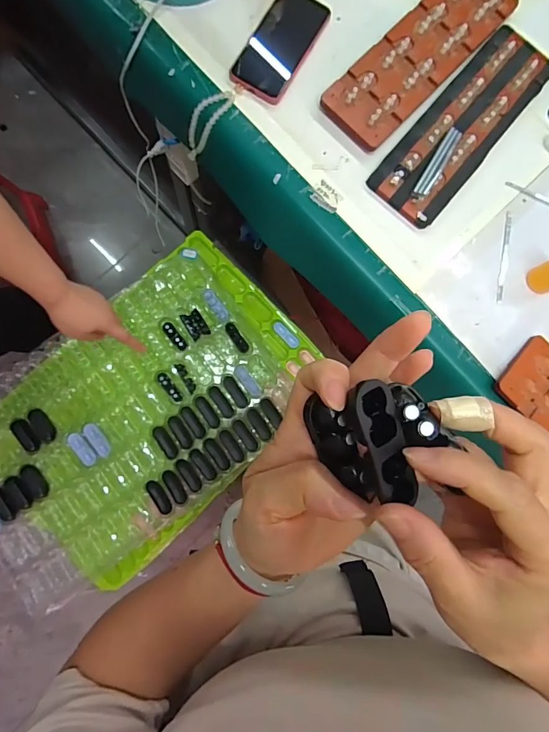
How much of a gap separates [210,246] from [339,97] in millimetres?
372

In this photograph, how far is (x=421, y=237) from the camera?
53.1 cm

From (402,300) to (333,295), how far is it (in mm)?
106

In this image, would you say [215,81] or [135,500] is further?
[135,500]

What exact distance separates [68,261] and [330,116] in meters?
1.085

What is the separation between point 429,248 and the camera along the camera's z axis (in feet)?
1.746

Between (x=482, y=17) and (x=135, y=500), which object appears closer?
(x=482, y=17)

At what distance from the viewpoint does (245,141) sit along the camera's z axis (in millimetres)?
527

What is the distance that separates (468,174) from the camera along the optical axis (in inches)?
21.32

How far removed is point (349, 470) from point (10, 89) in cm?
178.2

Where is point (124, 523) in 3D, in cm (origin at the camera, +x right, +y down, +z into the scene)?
(-26.6, 27.9, 72.4)

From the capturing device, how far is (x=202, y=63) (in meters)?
0.529

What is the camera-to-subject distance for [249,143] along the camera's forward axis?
1.730 feet

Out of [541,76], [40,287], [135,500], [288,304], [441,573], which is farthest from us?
[288,304]

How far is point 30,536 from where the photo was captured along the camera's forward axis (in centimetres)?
70.7

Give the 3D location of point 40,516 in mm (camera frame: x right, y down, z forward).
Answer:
(-408, 263, 713)

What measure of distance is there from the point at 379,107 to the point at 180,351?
505mm

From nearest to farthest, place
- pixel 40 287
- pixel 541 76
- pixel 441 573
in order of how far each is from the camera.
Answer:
1. pixel 441 573
2. pixel 40 287
3. pixel 541 76

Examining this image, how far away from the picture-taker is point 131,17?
0.537m

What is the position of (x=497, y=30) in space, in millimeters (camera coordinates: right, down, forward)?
(317, -477, 561)

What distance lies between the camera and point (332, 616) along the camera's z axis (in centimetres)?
32.6

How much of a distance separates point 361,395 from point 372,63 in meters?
0.564

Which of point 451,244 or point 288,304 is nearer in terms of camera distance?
point 451,244
